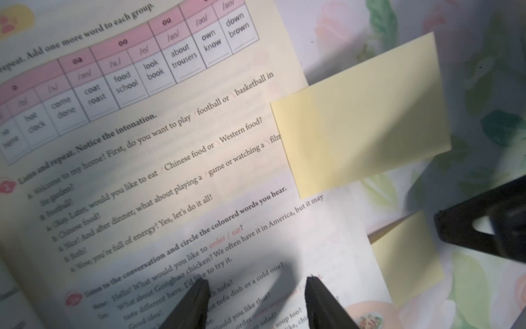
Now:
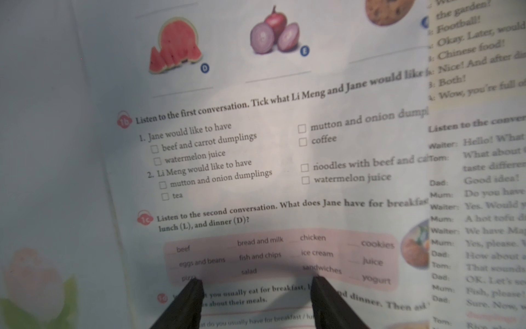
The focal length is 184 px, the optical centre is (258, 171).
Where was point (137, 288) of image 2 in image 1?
out of view
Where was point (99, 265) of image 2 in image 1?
out of view
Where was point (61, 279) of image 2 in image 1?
out of view
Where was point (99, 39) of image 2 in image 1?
out of view
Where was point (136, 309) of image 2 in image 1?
out of view
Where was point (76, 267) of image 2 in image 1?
out of view
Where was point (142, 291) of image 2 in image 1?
out of view
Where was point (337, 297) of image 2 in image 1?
on the gripper
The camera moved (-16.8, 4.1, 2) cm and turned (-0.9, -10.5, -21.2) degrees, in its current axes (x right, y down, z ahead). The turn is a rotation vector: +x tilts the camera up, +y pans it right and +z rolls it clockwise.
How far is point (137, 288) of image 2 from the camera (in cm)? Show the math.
Match in image 1: out of view, so can't triangulate
Depth ≈ 11.0 cm
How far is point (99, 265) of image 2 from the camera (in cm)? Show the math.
Match in image 1: out of view, so can't triangulate
Depth ≈ 11.0 cm
